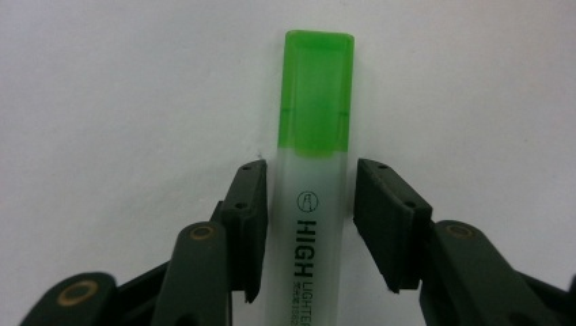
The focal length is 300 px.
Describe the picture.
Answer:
A highlighter with a green cap and a whitish body sits between two black gripper fingers, over a plain pale surface.
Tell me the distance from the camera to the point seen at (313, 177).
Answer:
~3.9 inches
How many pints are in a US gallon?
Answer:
8 pints
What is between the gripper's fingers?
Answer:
A highlighter with a green cap is between the gripper's fingers.
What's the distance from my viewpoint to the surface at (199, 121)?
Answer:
~4.3 inches
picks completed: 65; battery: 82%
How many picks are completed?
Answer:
65 picks
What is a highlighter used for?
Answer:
It is used to mark important text with bright, see-through ink.
